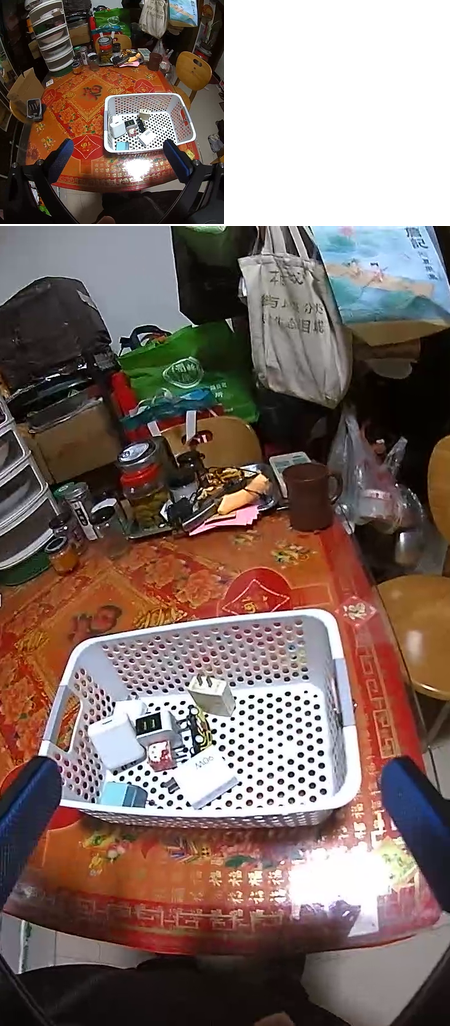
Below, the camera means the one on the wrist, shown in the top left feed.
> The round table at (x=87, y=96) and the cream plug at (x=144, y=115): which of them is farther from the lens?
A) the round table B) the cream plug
A)
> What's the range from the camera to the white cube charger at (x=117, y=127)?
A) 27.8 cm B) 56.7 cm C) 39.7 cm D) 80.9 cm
C)
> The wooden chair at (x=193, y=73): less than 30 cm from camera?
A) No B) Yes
A)
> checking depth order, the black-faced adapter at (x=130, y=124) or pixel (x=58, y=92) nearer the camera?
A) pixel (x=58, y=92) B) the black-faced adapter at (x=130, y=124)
B)
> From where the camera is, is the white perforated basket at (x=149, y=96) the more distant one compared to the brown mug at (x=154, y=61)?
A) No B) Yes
A)
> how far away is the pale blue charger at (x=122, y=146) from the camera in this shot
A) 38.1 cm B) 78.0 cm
A)
